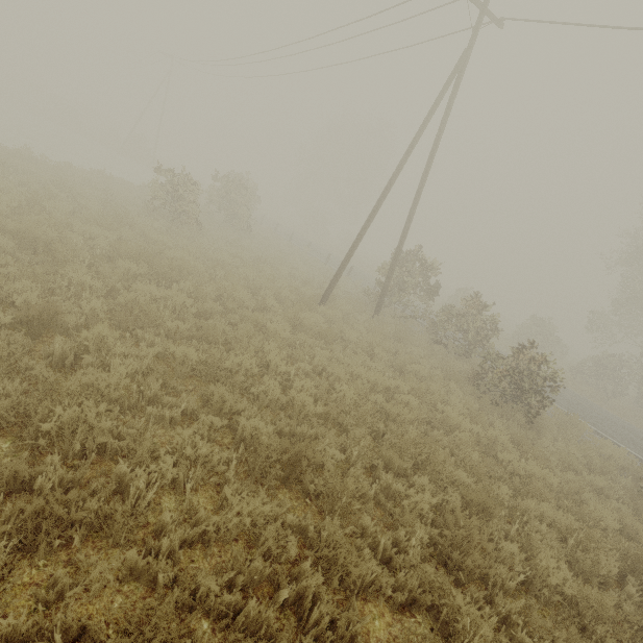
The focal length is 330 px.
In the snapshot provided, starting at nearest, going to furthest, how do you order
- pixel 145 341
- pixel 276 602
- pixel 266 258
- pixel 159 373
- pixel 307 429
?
pixel 276 602, pixel 159 373, pixel 307 429, pixel 145 341, pixel 266 258

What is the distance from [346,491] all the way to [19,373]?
4.61 metres

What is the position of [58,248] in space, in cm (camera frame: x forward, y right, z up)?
(691, -549, 152)

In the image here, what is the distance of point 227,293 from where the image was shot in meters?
9.58

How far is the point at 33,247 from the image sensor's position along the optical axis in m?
7.56

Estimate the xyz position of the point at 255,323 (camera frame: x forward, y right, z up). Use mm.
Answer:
(8567, -1695, -51)

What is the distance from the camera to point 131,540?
3214mm

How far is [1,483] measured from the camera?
3038 mm

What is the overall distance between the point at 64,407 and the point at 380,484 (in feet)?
14.1

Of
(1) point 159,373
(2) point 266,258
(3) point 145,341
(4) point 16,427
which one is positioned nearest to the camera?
(4) point 16,427

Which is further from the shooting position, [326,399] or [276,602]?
[326,399]

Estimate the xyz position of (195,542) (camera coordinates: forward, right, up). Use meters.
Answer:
(3.40, -1.30, -2.27)

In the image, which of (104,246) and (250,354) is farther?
(104,246)

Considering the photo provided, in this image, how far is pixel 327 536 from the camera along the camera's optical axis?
12.2 ft

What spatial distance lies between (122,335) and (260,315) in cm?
325

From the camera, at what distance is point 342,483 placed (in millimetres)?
4580

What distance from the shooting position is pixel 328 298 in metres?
14.5

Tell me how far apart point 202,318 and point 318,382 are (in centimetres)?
311

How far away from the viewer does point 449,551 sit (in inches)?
177

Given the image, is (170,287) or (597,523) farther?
(170,287)
